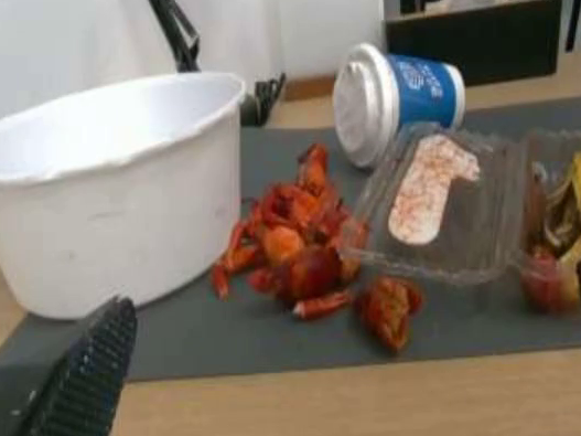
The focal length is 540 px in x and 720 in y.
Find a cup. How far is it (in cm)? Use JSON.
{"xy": [395, 97], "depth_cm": 48.8}
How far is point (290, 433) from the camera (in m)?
0.27
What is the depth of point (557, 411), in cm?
25.1
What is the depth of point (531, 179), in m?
0.40
